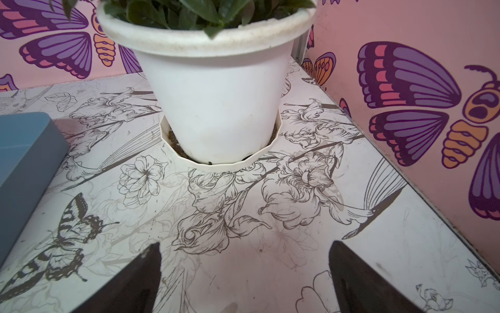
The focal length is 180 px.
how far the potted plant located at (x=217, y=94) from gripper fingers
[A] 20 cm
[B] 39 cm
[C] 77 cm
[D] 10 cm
D
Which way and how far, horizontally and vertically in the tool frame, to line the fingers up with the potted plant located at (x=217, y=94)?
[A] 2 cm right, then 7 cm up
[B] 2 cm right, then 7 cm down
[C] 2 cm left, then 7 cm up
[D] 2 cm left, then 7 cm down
C
